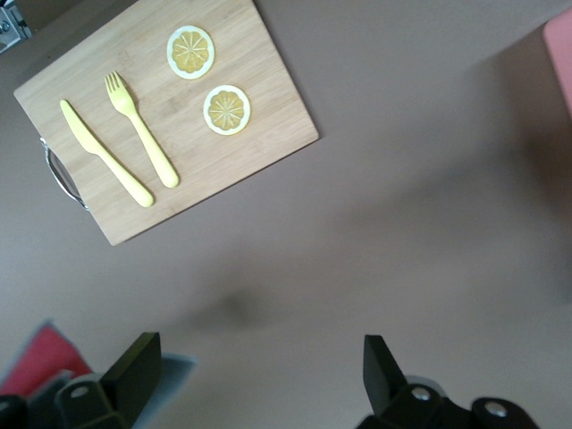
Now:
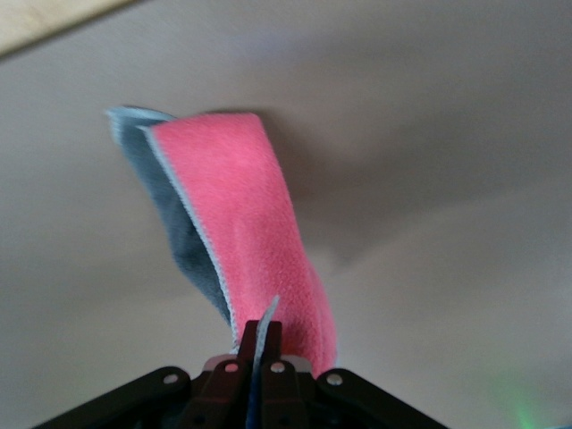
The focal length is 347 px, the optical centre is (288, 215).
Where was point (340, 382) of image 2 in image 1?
on the gripper
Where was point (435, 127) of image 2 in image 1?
[366, 235]
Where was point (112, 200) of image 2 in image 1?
[201, 289]
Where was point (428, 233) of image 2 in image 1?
[382, 296]
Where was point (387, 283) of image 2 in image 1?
[365, 331]
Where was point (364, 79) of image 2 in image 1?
[321, 217]
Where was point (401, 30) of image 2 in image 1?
[334, 193]
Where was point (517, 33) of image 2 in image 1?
[394, 186]
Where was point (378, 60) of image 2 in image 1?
[326, 207]
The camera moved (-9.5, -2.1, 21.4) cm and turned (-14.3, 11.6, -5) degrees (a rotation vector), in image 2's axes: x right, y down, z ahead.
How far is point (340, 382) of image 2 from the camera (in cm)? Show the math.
In image 1: it moves with the camera, so can't triangulate
Depth by eye ≈ 10.7 cm
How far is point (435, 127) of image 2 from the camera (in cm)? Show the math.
In image 1: (366, 235)
Lens distortion: small
Corrected for the turn = (366, 235) rotated by (14.3, -11.6, 5) degrees = (297, 152)
Parallax in x = 297 - 435 = -138 px
Pixels from centre = 297 - 288 = 9 px
Depth = (focal length · move right - pixels from centre · move ahead) / parallax = (347 · (-9.5) - 9 · 21.4) / (-138) = (-3296.5 - 192.6) / (-138) = -3489.1 / (-138) = 25.3 cm
